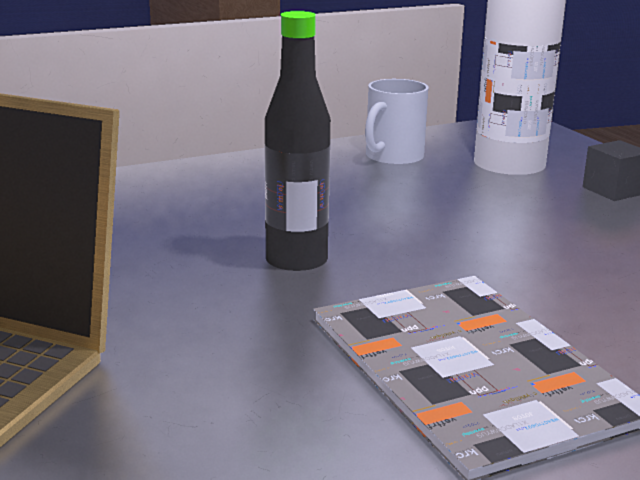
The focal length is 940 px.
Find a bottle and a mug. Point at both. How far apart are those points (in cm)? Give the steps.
Bottle: pixel (297, 154), depth ≈ 83.6 cm
Mug: pixel (396, 120), depth ≈ 114.2 cm
Offset in the image plane ≈ 13.2 cm
Depth offset = 114.2 − 83.6 = 30.6 cm
Straight-line distance = √(offset in the image plane² + depth offset²) = √(13.2² + 30.6²) = 33.3 cm
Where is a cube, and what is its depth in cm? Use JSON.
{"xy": [613, 170], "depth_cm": 105.1}
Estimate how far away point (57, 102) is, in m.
0.701
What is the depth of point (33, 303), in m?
0.735
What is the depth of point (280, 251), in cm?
87.8
